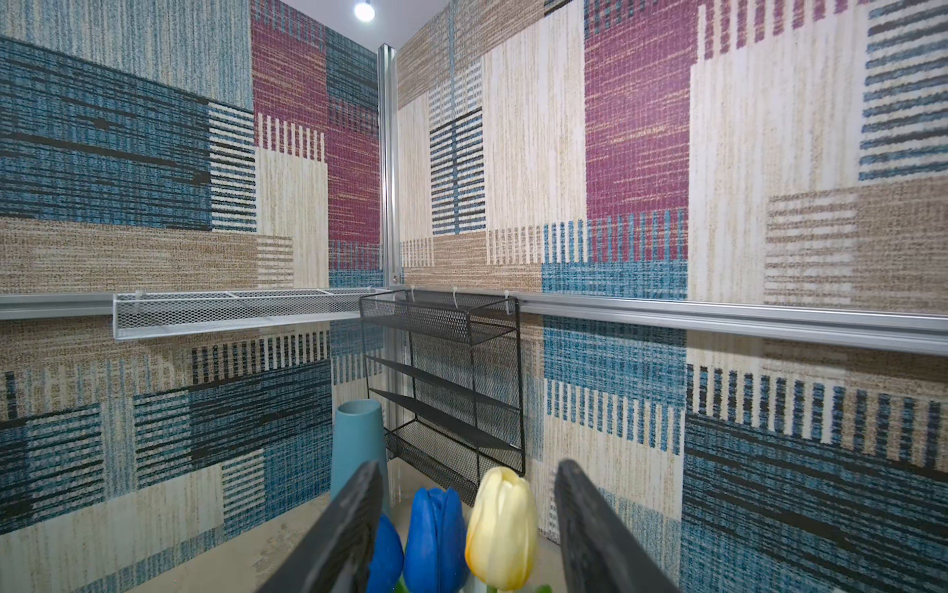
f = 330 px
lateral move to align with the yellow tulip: right 16 mm
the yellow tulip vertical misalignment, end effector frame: down 64 mm
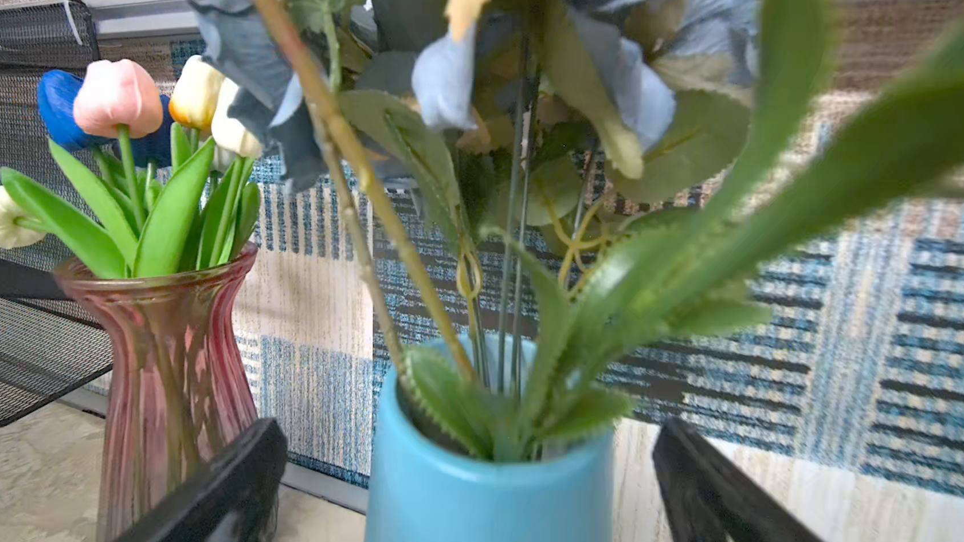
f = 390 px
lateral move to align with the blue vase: left 10 mm
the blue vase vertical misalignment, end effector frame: down 17 mm
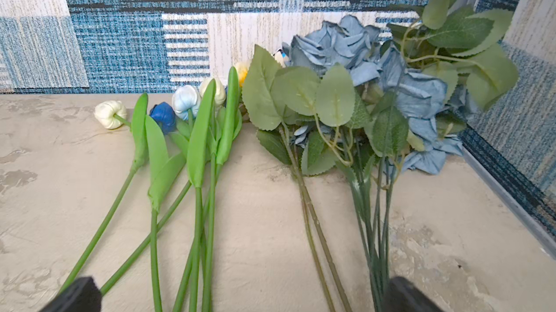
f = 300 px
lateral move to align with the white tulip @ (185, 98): left 62 mm
